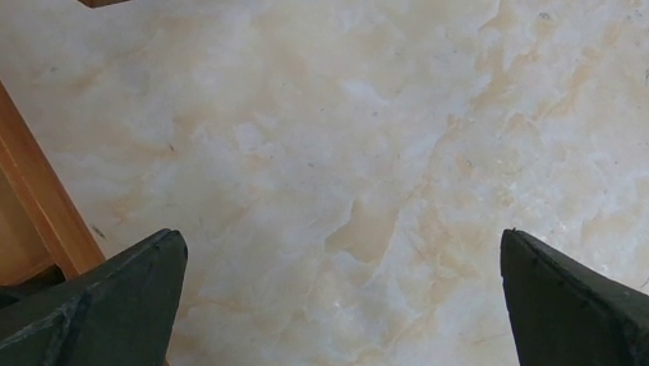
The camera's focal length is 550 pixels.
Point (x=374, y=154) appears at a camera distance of 29.7 cm.
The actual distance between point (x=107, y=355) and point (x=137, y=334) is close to 1.4 cm.
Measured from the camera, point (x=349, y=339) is 27.8 cm away.
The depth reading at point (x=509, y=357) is 28.0 cm.
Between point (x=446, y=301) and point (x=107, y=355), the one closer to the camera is point (x=107, y=355).
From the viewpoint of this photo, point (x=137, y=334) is 11.6 cm away.
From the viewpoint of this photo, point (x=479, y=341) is 28.1 cm away.
